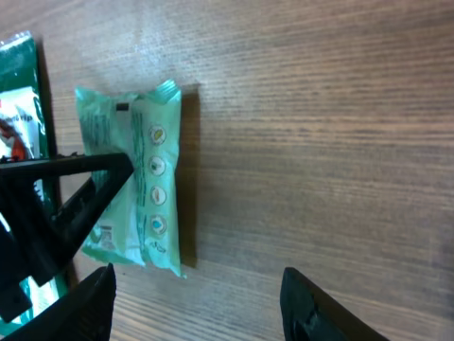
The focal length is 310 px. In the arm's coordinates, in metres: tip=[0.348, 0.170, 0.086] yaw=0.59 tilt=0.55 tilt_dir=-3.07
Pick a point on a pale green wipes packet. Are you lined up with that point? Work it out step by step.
Pale green wipes packet: pixel (130, 121)
Going straight down, the gripper lands at: (276, 205)
Offset right in the image ≈ -0.089 m
Offset up in the image ≈ 0.048 m
Image right, in the arm's axes = (cos(yaw), sin(yaw)) = (cos(0.59), sin(0.59)) = (0.831, 0.556)
Image up, in the arm's axes = (-sin(yaw), cos(yaw)) = (-0.556, 0.831)
Move = offset right × image right + offset up × image up = -0.089 × (0.831, 0.556) + 0.048 × (-0.556, 0.831) = (-0.101, -0.010) m
Goal = tip + move = (0.348, 0.170) + (-0.101, -0.010) = (0.247, 0.160) m
Length of the move = √((-0.101)² + (-0.010)²) = 0.101 m
Lined up (within 0.02 m)? 0.101 ≥ 0.02, so no
